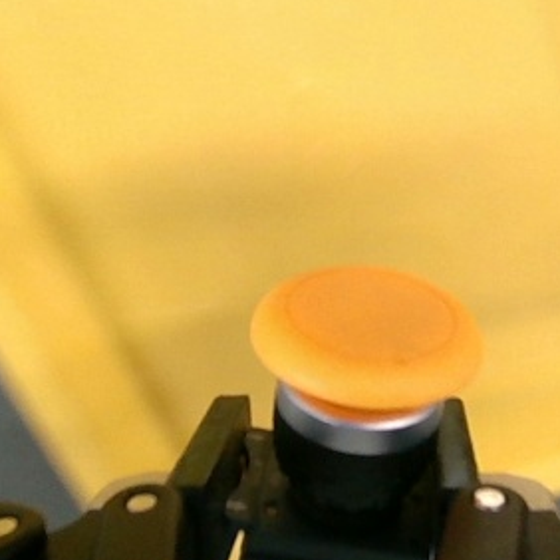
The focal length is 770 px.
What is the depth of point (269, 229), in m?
0.274
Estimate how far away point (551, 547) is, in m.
0.112
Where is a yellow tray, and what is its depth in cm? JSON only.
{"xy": [187, 2], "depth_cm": 24.6}
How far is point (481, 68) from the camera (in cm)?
24.8
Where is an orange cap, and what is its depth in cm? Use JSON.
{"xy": [368, 340], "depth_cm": 13.1}
